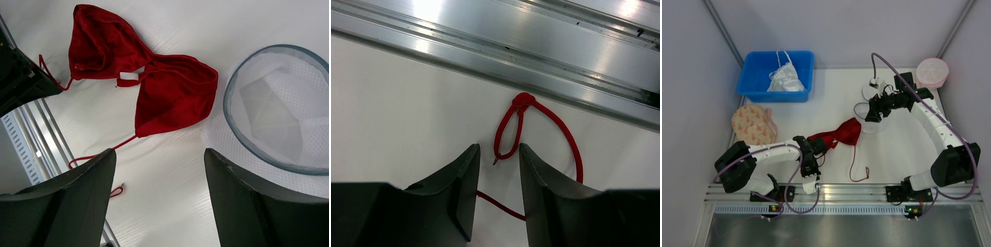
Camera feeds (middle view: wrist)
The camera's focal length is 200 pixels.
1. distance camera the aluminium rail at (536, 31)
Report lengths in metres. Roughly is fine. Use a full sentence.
The range from the camera to the aluminium rail at (536, 31) is 0.11 m.
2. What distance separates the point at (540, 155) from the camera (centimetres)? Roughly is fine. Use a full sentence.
The distance from the camera to the point at (540, 155) is 15 cm.
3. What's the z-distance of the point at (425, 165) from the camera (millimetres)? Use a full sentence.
The distance from the camera to the point at (425, 165) is 165 mm.
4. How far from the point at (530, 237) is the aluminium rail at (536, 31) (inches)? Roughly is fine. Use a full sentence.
The segment joining the aluminium rail at (536, 31) and the point at (530, 237) has a length of 4 in.
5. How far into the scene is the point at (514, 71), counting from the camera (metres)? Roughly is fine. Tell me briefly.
The point at (514, 71) is at a depth of 0.12 m.
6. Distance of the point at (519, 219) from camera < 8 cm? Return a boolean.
false
